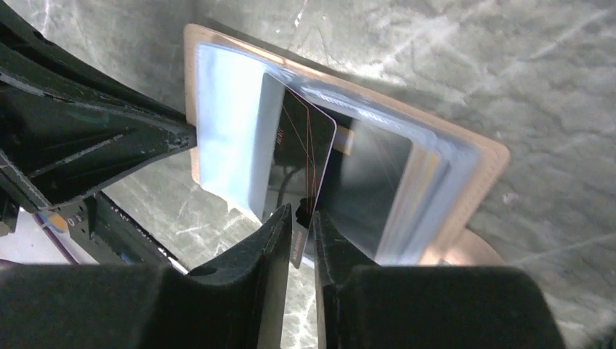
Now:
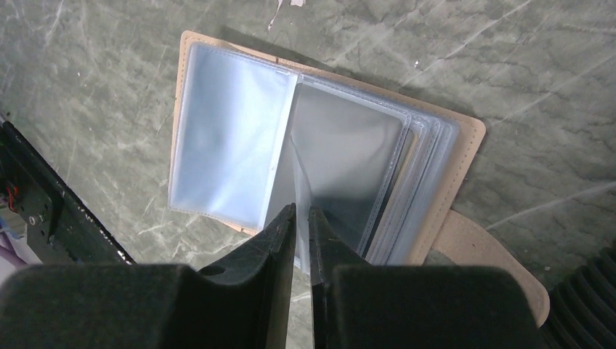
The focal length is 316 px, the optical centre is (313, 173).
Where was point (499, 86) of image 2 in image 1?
[600, 95]
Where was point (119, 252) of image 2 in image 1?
[159, 249]
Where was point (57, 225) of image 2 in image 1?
[95, 223]
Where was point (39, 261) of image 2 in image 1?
[86, 253]
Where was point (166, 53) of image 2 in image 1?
[177, 54]
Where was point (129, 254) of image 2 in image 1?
[170, 251]
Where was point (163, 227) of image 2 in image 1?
[200, 229]
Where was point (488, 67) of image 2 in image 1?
[588, 71]
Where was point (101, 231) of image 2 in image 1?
[138, 229]
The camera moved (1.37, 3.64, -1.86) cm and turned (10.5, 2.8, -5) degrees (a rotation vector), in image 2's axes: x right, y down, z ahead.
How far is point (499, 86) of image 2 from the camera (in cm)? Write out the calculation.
Match in image 1: (600, 95)
Lens distortion: small
Without the rotation = (600, 95) rotated by (-10.5, -2.8, 5) degrees = (571, 179)
Disparity in y = 179 - 86 = 93 px
Pixels from centre = 179 - 173 = 6 px
Depth = (focal length · move down - pixels from centre · move ahead) / disparity = (316 · 3.64 - 6 · (-1.86)) / 93 = (1150.24 - (-11.16)) / 93 = 1161.4 / 93 = 12.5 cm
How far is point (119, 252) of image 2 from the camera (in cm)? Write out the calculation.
Match in image 1: (159, 249)
Lens distortion: small
Without the rotation = (159, 249) rotated by (-10.5, -2.8, 5) degrees = (120, 301)
Disparity in y = 301 - 252 = 49 px
Pixels from centre = 301 - 173 = 128 px
Depth = (focal length · move down - pixels from centre · move ahead) / disparity = (316 · 3.64 - 128 · (-1.86)) / 49 = (1150.24 - (-238.08)) / 49 = 1388.32 / 49 = 28.3 cm
